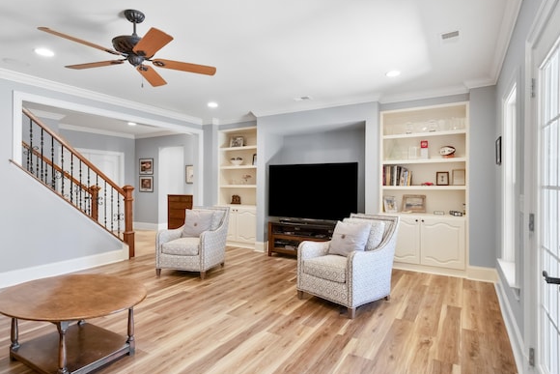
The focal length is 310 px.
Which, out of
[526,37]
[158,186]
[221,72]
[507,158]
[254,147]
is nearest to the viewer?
[526,37]

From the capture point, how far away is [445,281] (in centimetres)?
385

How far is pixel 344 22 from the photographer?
2481 mm

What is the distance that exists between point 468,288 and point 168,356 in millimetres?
3280

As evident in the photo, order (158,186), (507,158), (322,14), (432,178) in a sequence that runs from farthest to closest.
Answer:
(158,186)
(432,178)
(507,158)
(322,14)

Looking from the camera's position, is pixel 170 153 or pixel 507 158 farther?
pixel 170 153

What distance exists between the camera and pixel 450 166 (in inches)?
171

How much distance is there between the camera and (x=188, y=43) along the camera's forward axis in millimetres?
2841

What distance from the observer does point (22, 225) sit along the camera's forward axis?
11.9ft

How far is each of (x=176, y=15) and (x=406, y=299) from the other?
3.38m

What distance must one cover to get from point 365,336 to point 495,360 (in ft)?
2.81

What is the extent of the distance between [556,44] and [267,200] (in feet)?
14.6

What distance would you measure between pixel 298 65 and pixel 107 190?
6.54m

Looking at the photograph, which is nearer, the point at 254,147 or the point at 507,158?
the point at 507,158

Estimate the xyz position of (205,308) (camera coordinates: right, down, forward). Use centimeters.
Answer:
(-71, 115, 294)

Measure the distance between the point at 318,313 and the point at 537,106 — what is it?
2.23m

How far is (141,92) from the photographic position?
4321 mm

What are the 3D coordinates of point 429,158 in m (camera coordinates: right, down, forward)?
(2.08, -0.39, 4.37)

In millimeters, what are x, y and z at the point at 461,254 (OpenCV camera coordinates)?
(2309, 863, 3991)

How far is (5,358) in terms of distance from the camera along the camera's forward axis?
205 cm

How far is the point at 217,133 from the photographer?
612 cm

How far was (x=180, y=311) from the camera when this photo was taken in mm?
2859

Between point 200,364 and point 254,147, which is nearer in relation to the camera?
point 200,364
